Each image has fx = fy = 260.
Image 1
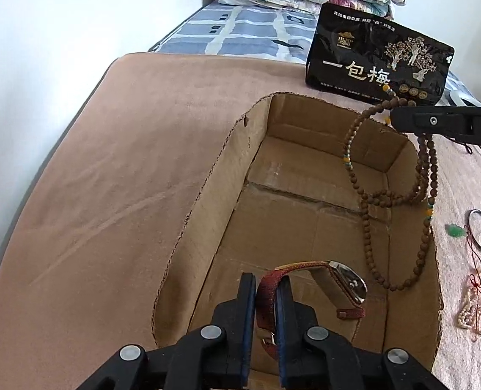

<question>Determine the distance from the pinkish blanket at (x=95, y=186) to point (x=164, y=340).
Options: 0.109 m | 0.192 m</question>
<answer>0.192 m</answer>
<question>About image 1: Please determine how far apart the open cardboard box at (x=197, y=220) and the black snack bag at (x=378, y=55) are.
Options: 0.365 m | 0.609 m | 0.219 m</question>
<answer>0.365 m</answer>
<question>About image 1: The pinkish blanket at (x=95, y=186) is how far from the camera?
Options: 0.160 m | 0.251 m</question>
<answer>0.251 m</answer>
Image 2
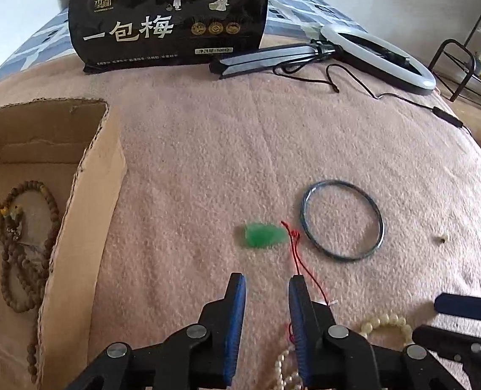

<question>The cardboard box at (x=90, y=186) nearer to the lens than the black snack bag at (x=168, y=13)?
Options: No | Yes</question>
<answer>Yes</answer>
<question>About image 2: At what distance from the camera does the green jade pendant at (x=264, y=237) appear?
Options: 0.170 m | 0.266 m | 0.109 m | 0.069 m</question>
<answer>0.170 m</answer>
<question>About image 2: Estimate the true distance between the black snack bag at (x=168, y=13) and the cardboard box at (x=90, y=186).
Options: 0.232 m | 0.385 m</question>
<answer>0.232 m</answer>
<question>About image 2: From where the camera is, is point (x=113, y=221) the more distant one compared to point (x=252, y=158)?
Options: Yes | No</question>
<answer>No</answer>
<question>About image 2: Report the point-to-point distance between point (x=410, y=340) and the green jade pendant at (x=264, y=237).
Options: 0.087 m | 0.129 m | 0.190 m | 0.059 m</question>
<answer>0.129 m</answer>
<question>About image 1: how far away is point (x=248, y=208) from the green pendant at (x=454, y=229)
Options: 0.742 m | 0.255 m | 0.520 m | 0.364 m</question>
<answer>0.255 m</answer>
